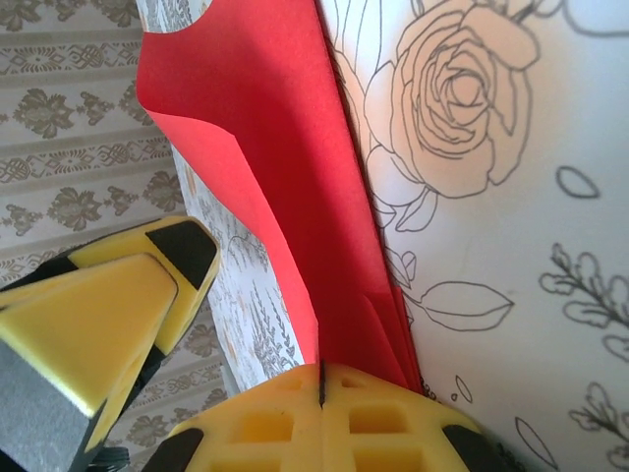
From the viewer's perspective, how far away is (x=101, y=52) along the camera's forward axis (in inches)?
21.94

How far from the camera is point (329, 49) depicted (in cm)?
7.8

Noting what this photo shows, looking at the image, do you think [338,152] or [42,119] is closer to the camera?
[338,152]

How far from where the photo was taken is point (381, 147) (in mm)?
69

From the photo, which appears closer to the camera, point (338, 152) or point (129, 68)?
point (338, 152)

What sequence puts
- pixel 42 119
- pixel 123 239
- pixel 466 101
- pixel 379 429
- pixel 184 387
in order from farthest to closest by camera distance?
1. pixel 184 387
2. pixel 42 119
3. pixel 123 239
4. pixel 379 429
5. pixel 466 101

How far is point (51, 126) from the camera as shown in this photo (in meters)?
0.552

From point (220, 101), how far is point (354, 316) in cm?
6.6

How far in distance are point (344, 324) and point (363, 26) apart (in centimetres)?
6.1

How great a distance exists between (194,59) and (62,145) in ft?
1.857

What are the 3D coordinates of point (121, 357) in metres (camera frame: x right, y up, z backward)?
(-0.053, -0.033, -0.103)

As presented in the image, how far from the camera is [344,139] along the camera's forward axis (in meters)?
0.078

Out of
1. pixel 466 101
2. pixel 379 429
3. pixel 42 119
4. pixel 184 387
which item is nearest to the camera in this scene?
pixel 466 101

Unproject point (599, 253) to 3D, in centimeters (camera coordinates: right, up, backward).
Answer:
(2.9, -0.2, -3.9)

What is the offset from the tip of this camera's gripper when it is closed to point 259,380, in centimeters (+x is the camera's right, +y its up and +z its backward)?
(-4.6, -7.6, -20.3)

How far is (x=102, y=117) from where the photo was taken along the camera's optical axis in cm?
57.5

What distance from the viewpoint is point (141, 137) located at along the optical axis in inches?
23.73

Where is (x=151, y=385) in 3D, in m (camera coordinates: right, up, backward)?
(-0.301, -0.273, -0.692)

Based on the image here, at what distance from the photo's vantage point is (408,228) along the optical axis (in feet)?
0.223

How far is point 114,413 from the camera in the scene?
0.389ft

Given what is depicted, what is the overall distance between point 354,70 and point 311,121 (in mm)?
17

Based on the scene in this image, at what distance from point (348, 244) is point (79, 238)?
0.638m

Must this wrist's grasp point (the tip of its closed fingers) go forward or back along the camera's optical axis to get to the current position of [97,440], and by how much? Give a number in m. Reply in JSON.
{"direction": "forward", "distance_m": 0.025}

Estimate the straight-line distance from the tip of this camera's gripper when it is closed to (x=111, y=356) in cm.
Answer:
5.7

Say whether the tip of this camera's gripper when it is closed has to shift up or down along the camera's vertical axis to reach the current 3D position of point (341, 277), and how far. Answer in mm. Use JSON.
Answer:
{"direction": "up", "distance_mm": 26}

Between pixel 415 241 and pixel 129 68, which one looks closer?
pixel 415 241
